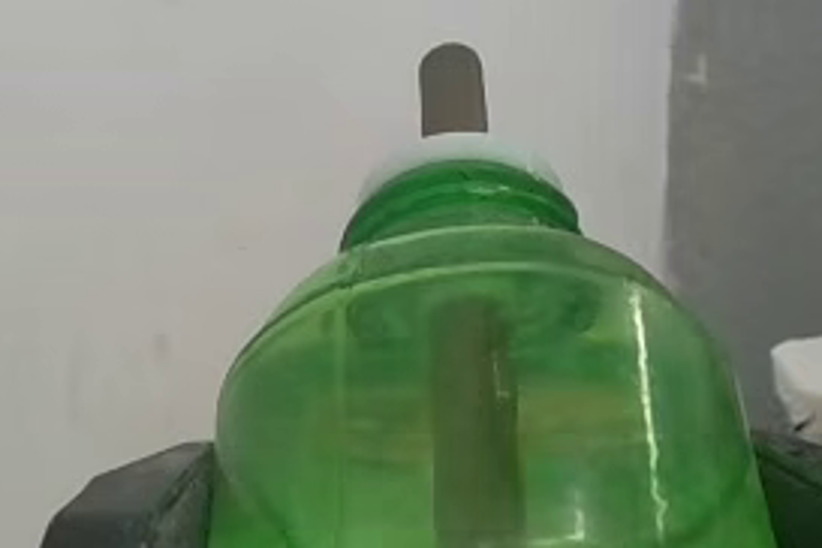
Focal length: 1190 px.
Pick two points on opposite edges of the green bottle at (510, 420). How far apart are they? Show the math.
True span: about 4.0 cm
Edge pixels: (222, 398), (744, 438)
Span in the image = sqrt((744 - 222)^2 + (438 - 398)^2) = 524 px
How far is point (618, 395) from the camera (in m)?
0.082
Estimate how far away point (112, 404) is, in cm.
30.2
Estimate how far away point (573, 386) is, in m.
0.082
